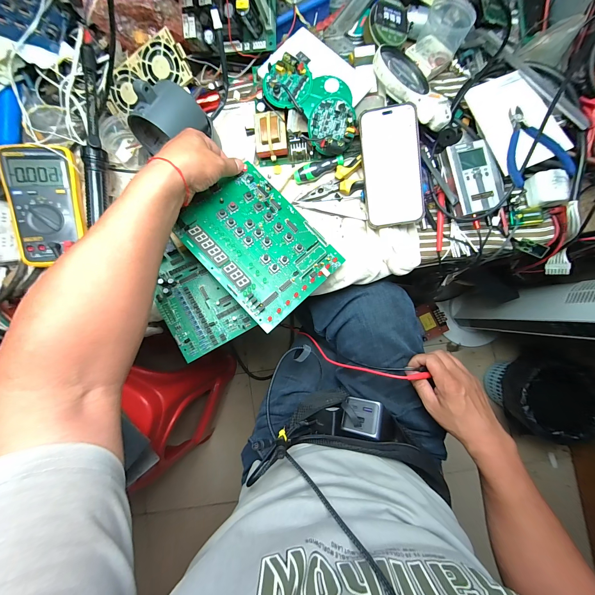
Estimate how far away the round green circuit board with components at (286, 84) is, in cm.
36.5
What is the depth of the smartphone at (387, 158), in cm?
36.8
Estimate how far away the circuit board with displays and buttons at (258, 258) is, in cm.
36.0
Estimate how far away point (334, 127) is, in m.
0.360
